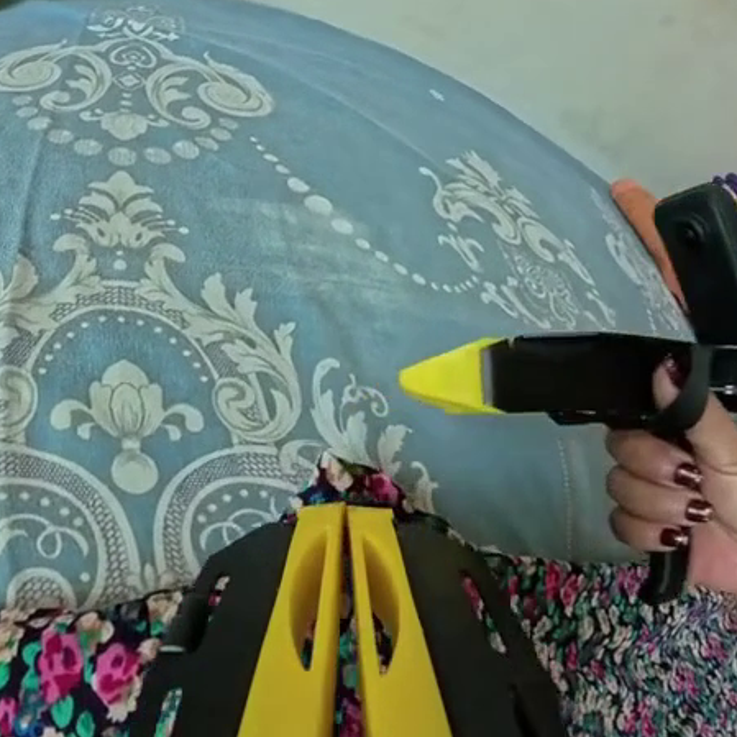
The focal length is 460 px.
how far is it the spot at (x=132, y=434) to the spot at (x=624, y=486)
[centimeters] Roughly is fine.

22 cm

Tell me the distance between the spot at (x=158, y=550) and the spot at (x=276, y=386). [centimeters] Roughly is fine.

10 cm

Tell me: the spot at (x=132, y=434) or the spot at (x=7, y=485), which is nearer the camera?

the spot at (x=7, y=485)

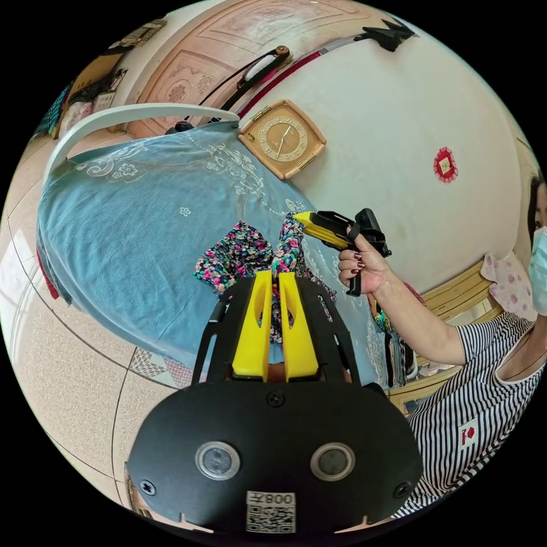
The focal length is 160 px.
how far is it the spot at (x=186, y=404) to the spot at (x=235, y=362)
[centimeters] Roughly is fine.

3 cm

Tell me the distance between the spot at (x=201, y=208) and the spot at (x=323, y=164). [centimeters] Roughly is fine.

88 cm

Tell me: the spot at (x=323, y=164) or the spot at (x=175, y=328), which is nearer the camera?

the spot at (x=175, y=328)

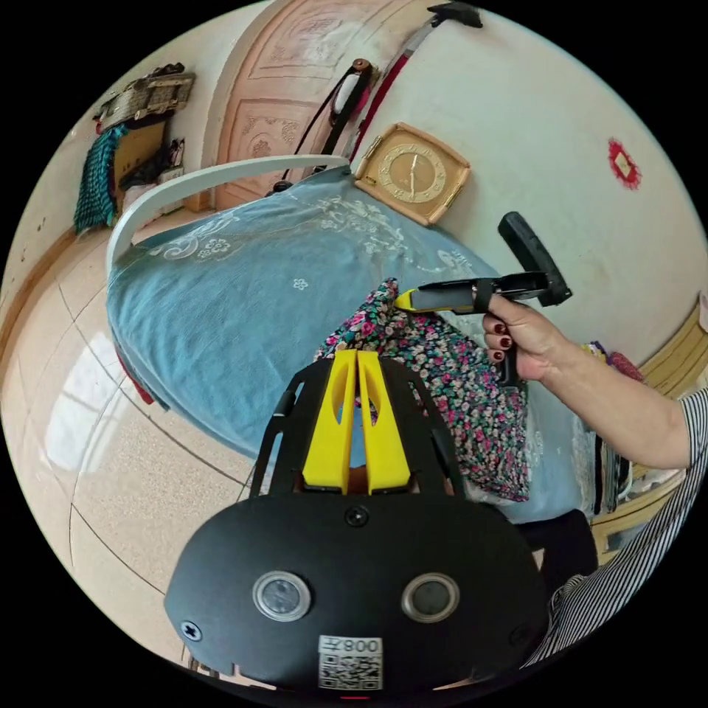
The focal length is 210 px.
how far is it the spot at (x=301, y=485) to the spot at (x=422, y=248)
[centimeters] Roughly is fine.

76 cm

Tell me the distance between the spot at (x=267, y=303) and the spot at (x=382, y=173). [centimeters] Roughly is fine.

87 cm

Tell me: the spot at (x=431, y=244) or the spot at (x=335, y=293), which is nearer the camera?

the spot at (x=335, y=293)

